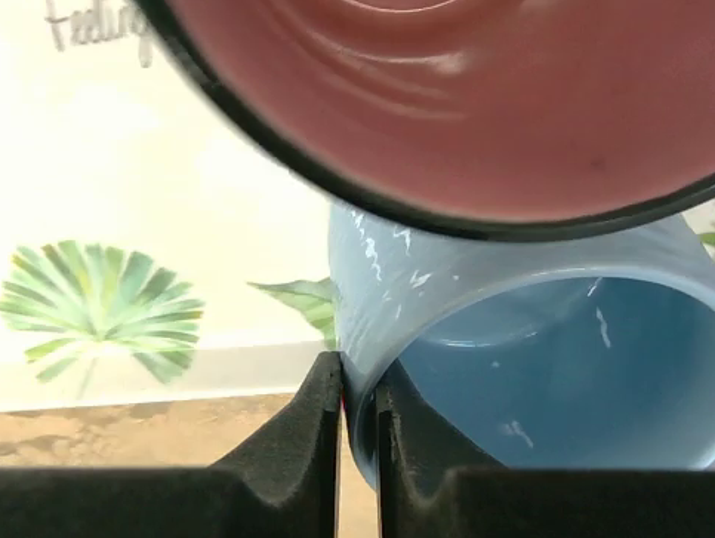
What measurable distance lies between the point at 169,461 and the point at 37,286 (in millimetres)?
106

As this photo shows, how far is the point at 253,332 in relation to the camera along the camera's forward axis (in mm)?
220

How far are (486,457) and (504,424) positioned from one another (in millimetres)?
88

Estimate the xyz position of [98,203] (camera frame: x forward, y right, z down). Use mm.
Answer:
(186, -82, -21)

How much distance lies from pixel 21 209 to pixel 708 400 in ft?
0.66

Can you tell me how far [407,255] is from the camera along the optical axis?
128 millimetres

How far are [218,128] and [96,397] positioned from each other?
4.44 inches

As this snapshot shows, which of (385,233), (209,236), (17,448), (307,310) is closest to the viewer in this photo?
(385,233)

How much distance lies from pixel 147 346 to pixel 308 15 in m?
0.14

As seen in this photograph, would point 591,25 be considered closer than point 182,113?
Yes

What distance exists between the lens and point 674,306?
13.9cm

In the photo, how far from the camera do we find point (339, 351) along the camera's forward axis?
13.9 cm

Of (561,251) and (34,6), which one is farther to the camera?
(34,6)

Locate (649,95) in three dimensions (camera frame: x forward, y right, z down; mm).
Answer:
(78, 39, -23)

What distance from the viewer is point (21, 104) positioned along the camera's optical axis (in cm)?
16.8

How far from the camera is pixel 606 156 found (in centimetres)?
7.2

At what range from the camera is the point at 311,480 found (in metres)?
0.07

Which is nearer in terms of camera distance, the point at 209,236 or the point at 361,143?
the point at 361,143

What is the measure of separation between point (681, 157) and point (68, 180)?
6.73 inches

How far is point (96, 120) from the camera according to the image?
0.563 ft

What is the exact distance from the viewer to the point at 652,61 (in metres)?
0.08

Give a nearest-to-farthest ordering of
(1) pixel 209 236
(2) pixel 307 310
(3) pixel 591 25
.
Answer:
(3) pixel 591 25 < (1) pixel 209 236 < (2) pixel 307 310

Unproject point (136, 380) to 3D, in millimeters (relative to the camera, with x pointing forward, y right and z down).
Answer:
(218, -83, 42)
